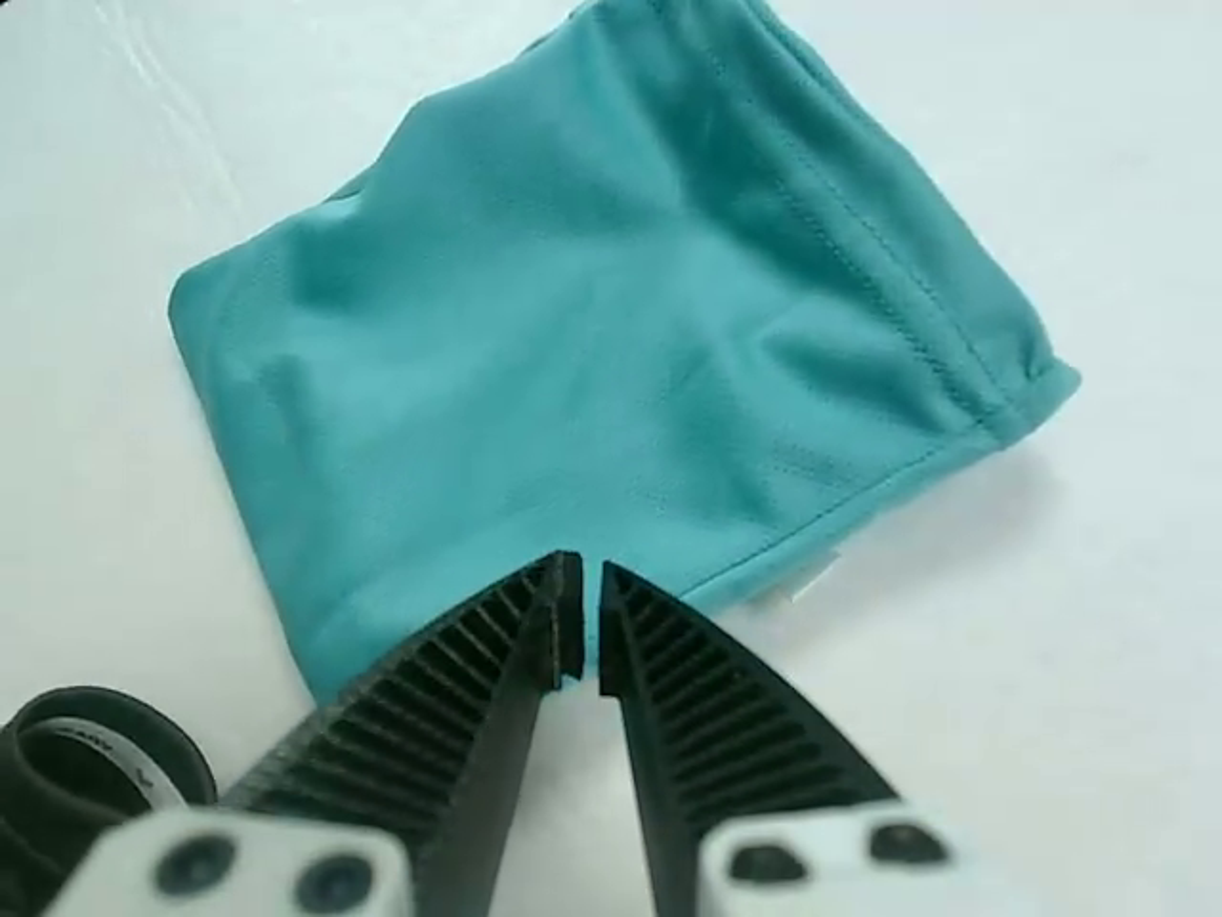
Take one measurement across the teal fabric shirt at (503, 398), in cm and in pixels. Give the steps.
Physical size ≈ 15.8 cm
Edge pixels: (254, 545), (910, 158)
Apparent size = √((910 - 254)² + (545 - 158)²) = 762 px
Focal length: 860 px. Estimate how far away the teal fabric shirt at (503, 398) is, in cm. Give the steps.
Distance from the camera = focal length · physical size / apparent size = 860 · 15.8 / 762 = 17.8 cm
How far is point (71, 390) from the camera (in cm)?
22.9
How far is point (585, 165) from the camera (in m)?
0.194
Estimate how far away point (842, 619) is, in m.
0.170
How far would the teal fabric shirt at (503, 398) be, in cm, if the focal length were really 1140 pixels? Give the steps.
Distance from the camera = focal length · physical size / apparent size = 1140 · 15.8 / 762 = 23.6 cm
